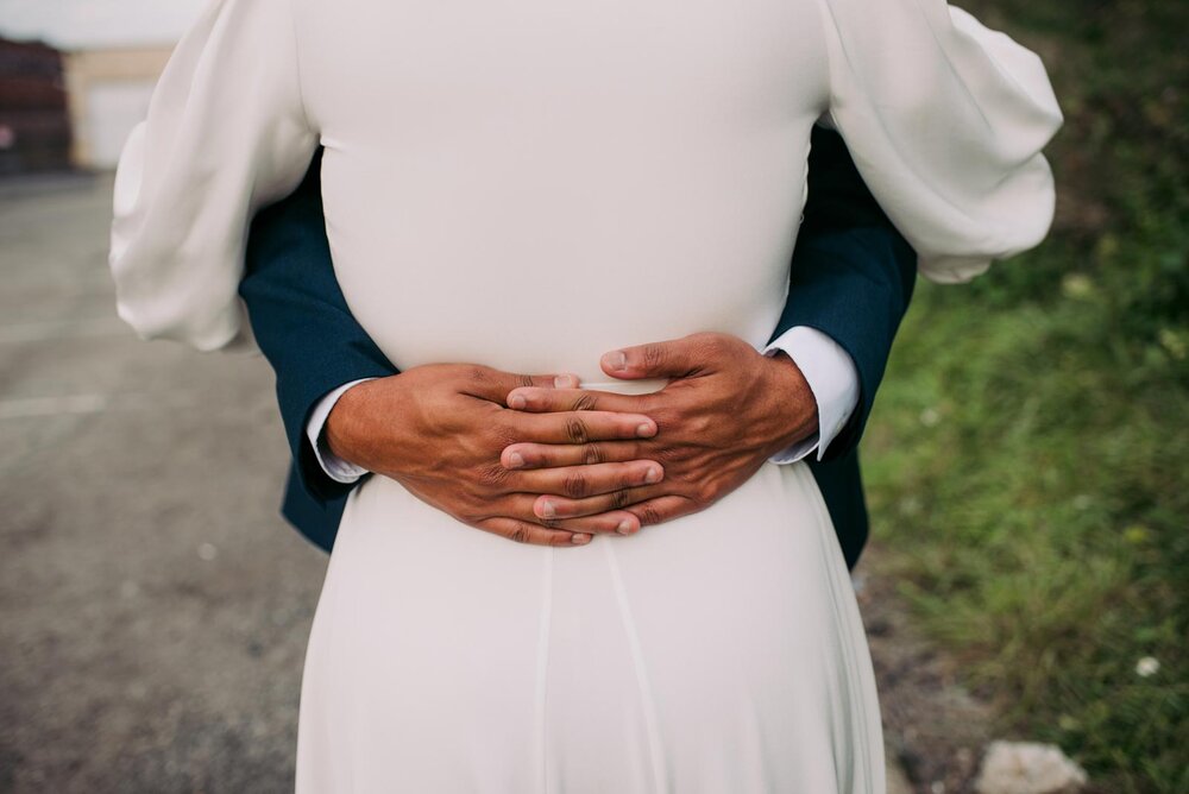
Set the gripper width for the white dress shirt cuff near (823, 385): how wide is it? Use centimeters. About 7.5 cm.
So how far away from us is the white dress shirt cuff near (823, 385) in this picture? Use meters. The camera is 0.868 m from the white dress shirt cuff near (823, 385).
